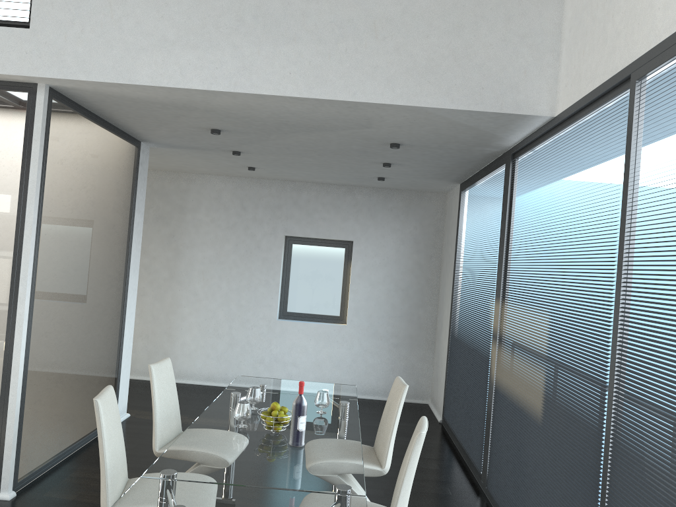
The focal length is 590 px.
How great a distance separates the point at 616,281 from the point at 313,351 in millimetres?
5246

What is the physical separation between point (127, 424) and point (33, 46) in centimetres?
348

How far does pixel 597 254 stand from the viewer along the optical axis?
2.85m

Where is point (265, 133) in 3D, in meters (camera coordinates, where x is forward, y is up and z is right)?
(4.78, 0.98, -0.59)

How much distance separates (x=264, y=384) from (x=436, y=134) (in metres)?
2.27

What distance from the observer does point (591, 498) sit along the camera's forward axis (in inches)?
107

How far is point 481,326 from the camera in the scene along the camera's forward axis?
5100 millimetres

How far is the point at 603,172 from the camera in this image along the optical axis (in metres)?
2.94

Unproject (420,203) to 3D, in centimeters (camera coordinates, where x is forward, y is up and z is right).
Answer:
(754, 64, 106)

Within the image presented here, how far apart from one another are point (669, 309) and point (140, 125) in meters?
4.13

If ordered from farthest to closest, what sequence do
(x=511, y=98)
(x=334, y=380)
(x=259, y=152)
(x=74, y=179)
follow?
(x=334, y=380)
(x=259, y=152)
(x=74, y=179)
(x=511, y=98)

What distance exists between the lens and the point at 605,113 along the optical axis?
291cm

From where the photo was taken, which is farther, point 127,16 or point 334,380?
point 334,380

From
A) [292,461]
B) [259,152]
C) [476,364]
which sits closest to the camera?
[292,461]

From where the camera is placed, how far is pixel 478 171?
5740 mm

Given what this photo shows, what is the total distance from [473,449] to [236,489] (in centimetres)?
313

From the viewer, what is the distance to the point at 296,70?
3661 mm

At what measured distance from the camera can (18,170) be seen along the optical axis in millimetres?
3828

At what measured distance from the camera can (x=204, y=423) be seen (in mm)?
3255

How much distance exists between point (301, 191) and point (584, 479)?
17.6ft

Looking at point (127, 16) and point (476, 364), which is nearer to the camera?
point (127, 16)

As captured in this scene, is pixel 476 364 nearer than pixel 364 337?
Yes

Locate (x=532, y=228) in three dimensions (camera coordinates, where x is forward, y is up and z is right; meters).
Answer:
(3.99, 0.17, 1.32)
